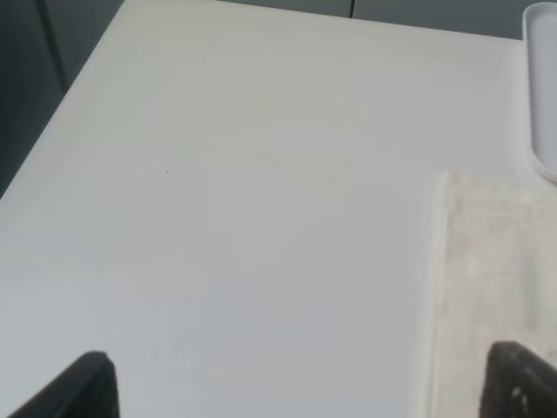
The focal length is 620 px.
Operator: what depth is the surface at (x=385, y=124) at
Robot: about 470 mm
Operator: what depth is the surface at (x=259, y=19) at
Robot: about 554 mm
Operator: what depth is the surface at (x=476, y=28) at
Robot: about 640 mm
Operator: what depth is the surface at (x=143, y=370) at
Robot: about 328 mm
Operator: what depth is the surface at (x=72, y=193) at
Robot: about 406 mm
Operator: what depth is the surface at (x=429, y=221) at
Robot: about 409 mm
